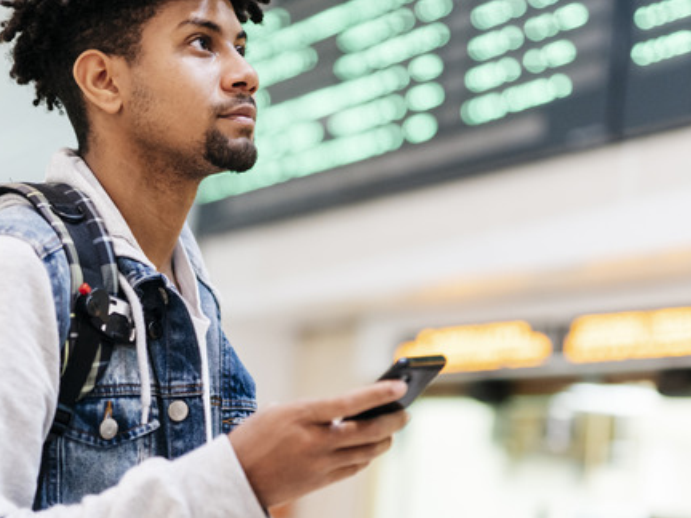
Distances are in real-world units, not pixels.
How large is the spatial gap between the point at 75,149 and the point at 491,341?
511 cm

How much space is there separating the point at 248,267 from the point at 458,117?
1815 millimetres

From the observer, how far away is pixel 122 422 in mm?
1250

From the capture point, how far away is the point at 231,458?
106 centimetres

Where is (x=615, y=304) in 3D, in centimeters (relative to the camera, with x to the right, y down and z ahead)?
(124, 21, 589)

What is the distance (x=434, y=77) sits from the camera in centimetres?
574

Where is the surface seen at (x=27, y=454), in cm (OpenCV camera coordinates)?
(-27, 17, 113)

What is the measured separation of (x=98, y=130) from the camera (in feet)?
4.93

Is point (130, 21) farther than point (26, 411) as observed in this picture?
Yes

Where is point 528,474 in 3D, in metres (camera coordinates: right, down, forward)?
(0.94, 1.10, 6.60)

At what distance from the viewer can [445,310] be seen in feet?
22.3

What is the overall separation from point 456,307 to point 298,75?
1448mm

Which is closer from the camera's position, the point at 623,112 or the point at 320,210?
the point at 623,112

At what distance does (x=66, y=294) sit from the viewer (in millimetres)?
1223

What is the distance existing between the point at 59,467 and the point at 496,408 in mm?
5706

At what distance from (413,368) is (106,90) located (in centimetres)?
56

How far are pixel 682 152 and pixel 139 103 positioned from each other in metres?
3.53

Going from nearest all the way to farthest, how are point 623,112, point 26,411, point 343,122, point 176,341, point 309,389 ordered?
point 26,411, point 176,341, point 623,112, point 343,122, point 309,389

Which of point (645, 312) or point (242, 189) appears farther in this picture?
point (242, 189)

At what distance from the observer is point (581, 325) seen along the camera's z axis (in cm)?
598

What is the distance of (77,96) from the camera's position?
153 centimetres

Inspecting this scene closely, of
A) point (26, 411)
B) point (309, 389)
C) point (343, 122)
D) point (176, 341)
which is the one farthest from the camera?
point (309, 389)

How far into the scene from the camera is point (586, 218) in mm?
5070
